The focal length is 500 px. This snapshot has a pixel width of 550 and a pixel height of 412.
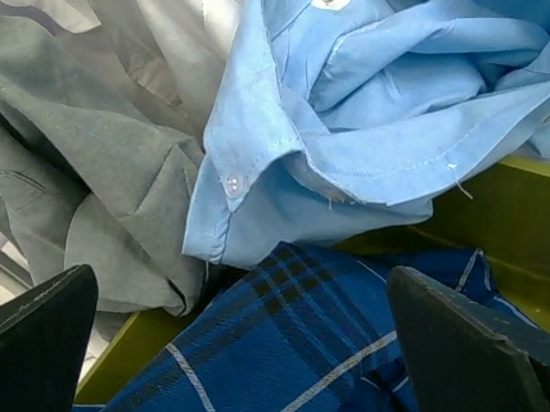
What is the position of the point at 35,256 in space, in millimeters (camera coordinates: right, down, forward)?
(-164, 34, 333)

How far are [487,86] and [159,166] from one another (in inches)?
7.93

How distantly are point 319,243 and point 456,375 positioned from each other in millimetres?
165

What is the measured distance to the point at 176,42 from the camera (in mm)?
283

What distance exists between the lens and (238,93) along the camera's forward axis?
222mm

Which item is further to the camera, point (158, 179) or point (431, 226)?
point (431, 226)

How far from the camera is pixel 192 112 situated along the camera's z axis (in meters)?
0.338

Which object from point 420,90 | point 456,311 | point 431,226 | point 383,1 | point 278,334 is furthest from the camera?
point 431,226

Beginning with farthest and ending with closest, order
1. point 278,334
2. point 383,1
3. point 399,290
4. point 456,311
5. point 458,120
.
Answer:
point 383,1 → point 458,120 → point 278,334 → point 399,290 → point 456,311

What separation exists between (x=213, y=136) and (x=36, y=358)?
0.461 ft

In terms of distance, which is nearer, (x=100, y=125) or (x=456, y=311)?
(x=456, y=311)

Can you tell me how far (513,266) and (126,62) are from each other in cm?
32.7

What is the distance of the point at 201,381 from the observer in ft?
0.630

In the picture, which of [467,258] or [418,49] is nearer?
[418,49]

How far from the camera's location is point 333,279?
0.236 metres

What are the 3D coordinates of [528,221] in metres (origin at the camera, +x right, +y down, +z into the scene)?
(0.153, 0.009, 0.308)

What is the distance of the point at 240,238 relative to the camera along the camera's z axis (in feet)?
0.855

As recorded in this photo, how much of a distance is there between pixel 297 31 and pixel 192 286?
0.534 feet

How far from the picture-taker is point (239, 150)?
8.37 inches

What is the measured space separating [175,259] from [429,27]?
0.187m

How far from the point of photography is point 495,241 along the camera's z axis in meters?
0.346

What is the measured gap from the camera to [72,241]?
288mm

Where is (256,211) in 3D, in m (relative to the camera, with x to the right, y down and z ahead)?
(-0.010, 0.003, 0.257)
